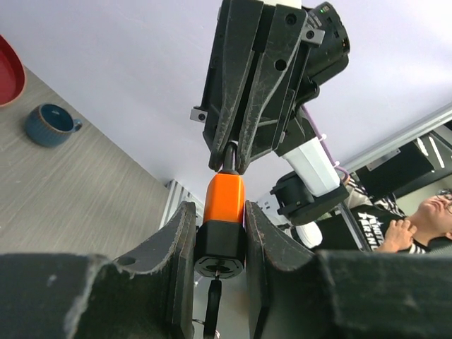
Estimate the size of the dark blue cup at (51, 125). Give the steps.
True size ≈ 9.2 cm
Edges: (39, 144), (63, 109)
Size in pixels = √((63 − 39)² + (144 − 109)²) = 42 px
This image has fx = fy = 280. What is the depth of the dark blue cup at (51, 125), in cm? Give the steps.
Distance from the camera = focal length × true size / size in pixels = 280 × 9.2 / 42 = 61.3 cm
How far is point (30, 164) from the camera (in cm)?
54.3
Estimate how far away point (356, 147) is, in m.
0.84
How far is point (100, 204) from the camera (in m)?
0.64
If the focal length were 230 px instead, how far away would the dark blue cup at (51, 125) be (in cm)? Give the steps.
Distance from the camera = focal length × true size / size in pixels = 230 × 9.2 / 42 = 50.4 cm
